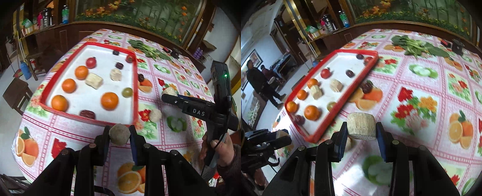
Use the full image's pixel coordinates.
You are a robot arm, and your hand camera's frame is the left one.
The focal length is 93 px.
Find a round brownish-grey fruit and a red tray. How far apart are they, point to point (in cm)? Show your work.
Round brownish-grey fruit: pixel (119, 134), depth ≈ 9.8 cm
Red tray: pixel (136, 90), depth ≈ 21.1 cm
Difference across the image ≈ 7.6 cm
Depth difference = 21.1 − 9.8 = 11.3 cm
Total distance = √(difference across the image² + depth difference²) = √(7.6² + 11.3²) = 13.6 cm
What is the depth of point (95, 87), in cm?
20.6
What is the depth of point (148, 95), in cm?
24.6
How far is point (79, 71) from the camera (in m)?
0.196
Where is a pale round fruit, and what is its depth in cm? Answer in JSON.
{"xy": [155, 115], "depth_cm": 19.1}
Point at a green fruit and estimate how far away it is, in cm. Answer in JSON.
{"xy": [127, 92], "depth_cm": 21.0}
